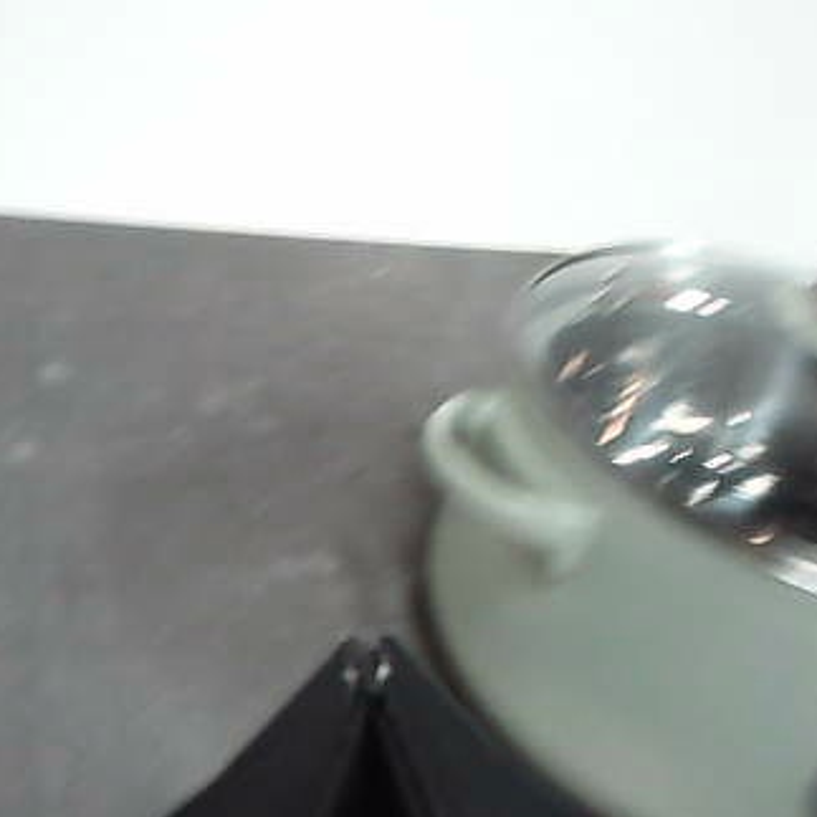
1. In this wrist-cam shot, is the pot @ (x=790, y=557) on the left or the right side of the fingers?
Right, I think.
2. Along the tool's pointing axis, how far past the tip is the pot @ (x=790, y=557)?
0.178 meters along the approach axis.
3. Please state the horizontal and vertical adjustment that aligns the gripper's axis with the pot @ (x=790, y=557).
Shift 0.119 meters to the right and 0.072 meters down.
